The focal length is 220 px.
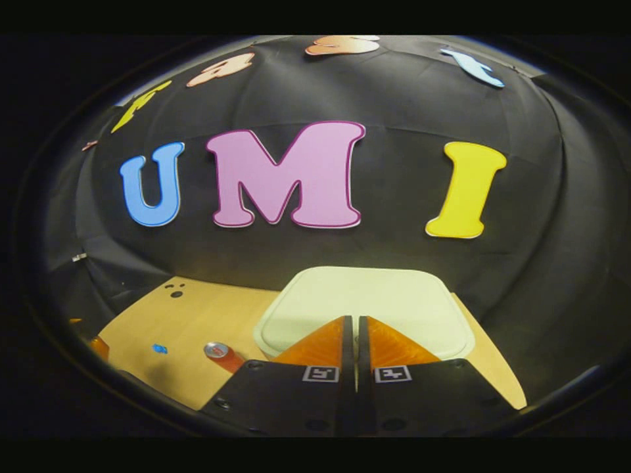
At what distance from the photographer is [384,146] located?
372mm

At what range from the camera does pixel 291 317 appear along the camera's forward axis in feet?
0.664

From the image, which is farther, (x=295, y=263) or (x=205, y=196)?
(x=295, y=263)

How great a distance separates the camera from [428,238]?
468mm

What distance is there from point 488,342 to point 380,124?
0.681 metres

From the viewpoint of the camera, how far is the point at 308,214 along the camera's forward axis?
1.573 ft

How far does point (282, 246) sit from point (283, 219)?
0.303ft

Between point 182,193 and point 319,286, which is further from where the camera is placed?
point 182,193

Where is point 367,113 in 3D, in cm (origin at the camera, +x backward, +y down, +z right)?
(-34.5, -28.8, 9.1)

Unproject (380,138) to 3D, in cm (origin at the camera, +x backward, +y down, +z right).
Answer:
(-36.6, -22.9, 12.3)

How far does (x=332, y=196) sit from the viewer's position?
446 mm

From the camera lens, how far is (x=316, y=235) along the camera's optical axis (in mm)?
512

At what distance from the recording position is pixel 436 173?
37.8 centimetres

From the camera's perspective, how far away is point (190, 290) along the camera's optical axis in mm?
736

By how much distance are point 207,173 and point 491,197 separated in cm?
72.2

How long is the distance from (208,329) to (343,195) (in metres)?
0.582

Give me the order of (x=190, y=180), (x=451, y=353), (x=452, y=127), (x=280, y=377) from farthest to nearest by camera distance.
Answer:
(x=190, y=180), (x=452, y=127), (x=451, y=353), (x=280, y=377)

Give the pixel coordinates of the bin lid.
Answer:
[368, 299]
